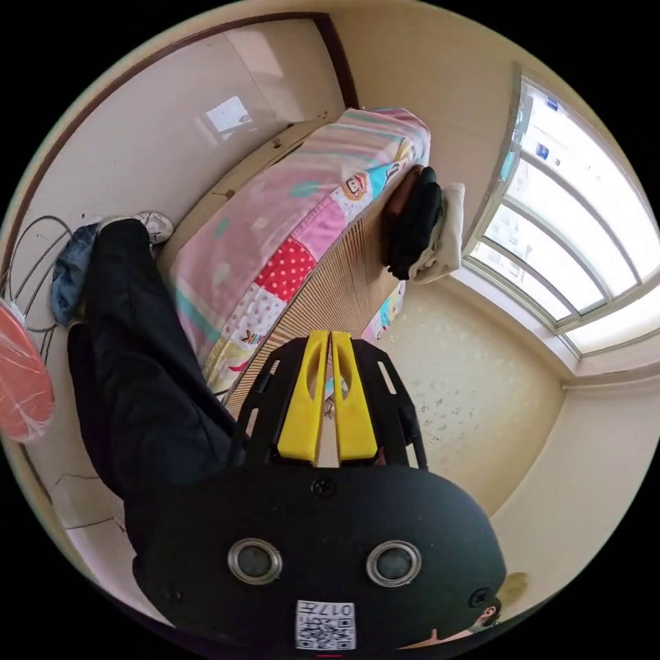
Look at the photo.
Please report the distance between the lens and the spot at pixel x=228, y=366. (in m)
0.269 metres from the camera.
